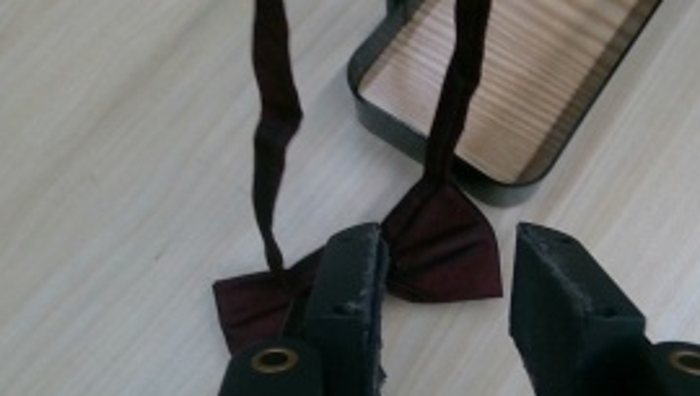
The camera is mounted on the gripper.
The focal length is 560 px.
Which is nearer in depth, the spot at (553, 267) or the spot at (187, 195)?
1) the spot at (187, 195) 2) the spot at (553, 267)
2)
Can you tell how far the spot at (405, 231) is from the camera?
1) 386 mm 2) 250 mm
2)
What distance is the spot at (99, 81) from the camera at?
1) 175 mm 2) 294 mm
2)
Which would the camera see as farther away: the spot at (242, 314) or the spot at (338, 275)?
1) the spot at (242, 314) 2) the spot at (338, 275)
1)
What depth does the camera see the spot at (312, 267) at?
1) 133 mm 2) 248 mm
2)
